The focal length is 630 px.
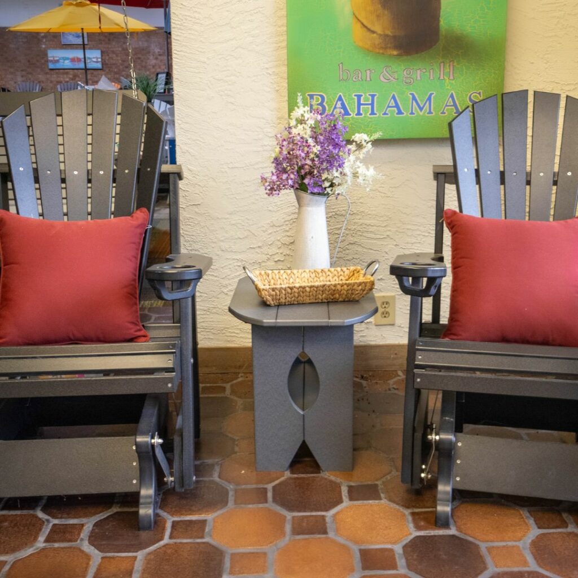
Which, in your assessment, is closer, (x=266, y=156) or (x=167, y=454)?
(x=167, y=454)

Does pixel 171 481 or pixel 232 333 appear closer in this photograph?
pixel 171 481

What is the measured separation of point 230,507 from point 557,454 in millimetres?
867

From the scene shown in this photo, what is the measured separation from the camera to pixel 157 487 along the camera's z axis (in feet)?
5.93

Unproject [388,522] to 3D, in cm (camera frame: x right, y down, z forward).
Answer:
(26, 60, 164)

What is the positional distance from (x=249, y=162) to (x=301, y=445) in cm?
111

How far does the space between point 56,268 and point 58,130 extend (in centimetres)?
86

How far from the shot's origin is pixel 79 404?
6.40 feet

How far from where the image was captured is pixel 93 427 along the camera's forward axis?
2.24 metres

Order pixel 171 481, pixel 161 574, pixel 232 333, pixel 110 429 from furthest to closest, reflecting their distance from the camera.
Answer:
1. pixel 232 333
2. pixel 110 429
3. pixel 171 481
4. pixel 161 574

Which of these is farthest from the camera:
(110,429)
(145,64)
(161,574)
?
(145,64)

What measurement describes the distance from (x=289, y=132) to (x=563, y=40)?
117 cm

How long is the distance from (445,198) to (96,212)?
135 centimetres

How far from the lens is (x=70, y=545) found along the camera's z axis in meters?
1.55

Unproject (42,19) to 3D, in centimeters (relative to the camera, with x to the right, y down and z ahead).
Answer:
(-223, -244, 574)

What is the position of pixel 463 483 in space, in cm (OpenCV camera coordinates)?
(45, 50, 165)

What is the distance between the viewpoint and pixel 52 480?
1.63 m

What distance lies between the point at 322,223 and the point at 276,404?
61 centimetres

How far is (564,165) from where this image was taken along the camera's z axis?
2055 mm

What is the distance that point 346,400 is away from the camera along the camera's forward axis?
6.01 ft

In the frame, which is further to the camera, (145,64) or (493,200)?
(145,64)

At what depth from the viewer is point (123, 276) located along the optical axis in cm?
180

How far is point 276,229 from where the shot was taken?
8.39ft
